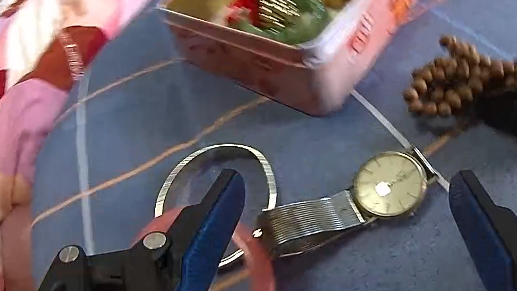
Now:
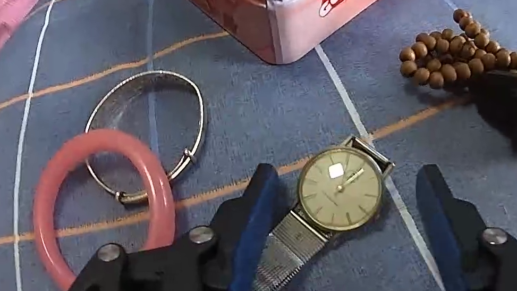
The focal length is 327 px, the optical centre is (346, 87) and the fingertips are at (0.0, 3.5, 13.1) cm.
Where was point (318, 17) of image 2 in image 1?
[349, 65]
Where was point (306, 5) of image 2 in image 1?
[339, 57]
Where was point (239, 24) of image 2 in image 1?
[280, 87]
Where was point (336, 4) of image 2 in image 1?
[361, 50]
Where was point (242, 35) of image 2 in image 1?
[283, 97]
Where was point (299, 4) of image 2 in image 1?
[334, 58]
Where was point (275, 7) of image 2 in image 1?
[314, 65]
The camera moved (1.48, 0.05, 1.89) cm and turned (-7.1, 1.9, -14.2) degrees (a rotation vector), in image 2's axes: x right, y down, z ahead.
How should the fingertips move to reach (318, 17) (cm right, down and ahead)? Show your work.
In image 1: (349, 65)
Lens distortion: small
Corrected for the turn = (349, 65) rotated by (7.1, -1.9, 14.2) degrees = (349, 24)
Shift in x = 349 - 318 = 31 px
Pixels from centre = 349 - 346 = 3 px
Depth = (focal length * move right - pixels from centre * move ahead) / shift = (327 * 1.48 - 3 * 1.89) / 31 = (483.96 - 5.67) / 31 = 478.29 / 31 = 15.4 cm
Right of the camera = (x - centre x) * depth / focal length = (318 - 346) * 15.4 / 327 = -1.3 cm
Down from the camera = (y - centre y) * depth / focal length = (17 - 87) * 15.4 / 327 = -3.3 cm
From the fingertips = (right, down, depth) - fingertips = (-1.3, -3.3, 15.4) - (0.0, 3.5, 13.1) = (-1.3, -6.8, 2.3) cm
Would the fingertips close on that exact spot? no
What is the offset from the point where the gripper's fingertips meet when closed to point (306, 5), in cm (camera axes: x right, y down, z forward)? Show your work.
In image 1: (339, 57)
Lens distortion: small
Corrected for the turn = (339, 57) rotated by (7.1, -1.9, 14.2) degrees = (341, 14)
Shift in x = 341 - 306 = 35 px
Pixels from centre = 341 - 346 = -5 px
Depth = (focal length * move right - pixels from centre * move ahead) / shift = (327 * 1.48 - (-5) * 1.89) / 35 = (483.96 - (-9.45)) / 35 = 493.41 / 35 = 14.1 cm
Right of the camera ≈ -1.7 cm
Down from the camera ≈ -3.7 cm
From the fingertips = (right, down, depth) - fingertips = (-1.7, -3.7, 14.1) - (0.0, 3.5, 13.1) = (-1.7, -7.2, 1.0) cm
Would the fingertips close on that exact spot? no
